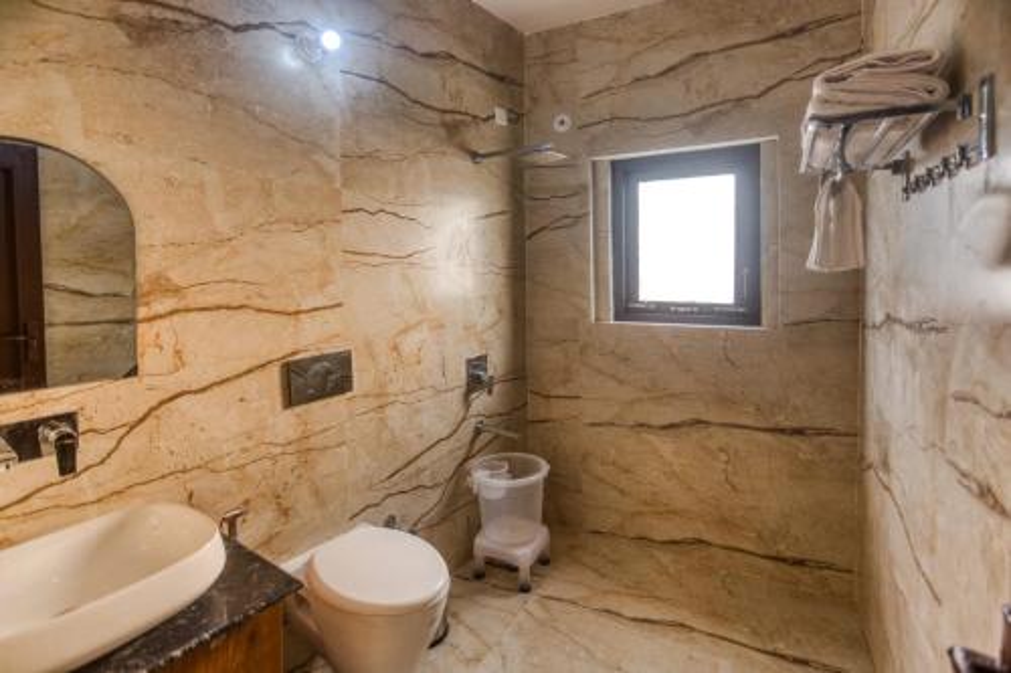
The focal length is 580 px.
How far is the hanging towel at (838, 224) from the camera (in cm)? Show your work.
Endpoints: (835, 176), (834, 273)
Real size ≈ 27.7 cm
Size in the image = √((835 - 834)² + (273 - 176)²) = 97 px
Depth = focal length · real size / size in the image = 580 · 27.7 / 97 = 165.6 cm
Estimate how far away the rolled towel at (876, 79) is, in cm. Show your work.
Endpoints: (808, 100), (949, 82)
Real size ≈ 30.5 cm
Size in the image = √((949 - 808)² + (100 - 82)²) = 142 px
Depth = focal length · real size / size in the image = 580 · 30.5 / 142 = 124.6 cm
